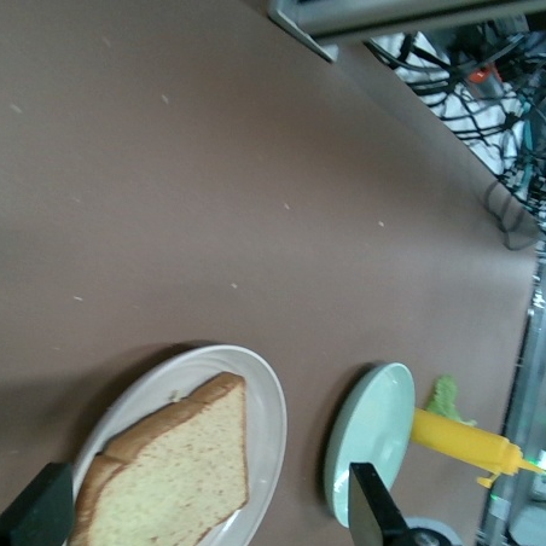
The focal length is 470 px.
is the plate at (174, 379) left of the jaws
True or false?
True
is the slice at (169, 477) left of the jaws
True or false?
True
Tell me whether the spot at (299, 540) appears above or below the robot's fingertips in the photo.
Below
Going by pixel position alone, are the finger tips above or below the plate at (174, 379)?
Below
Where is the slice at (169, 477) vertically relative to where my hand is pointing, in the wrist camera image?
Down 6.4 cm
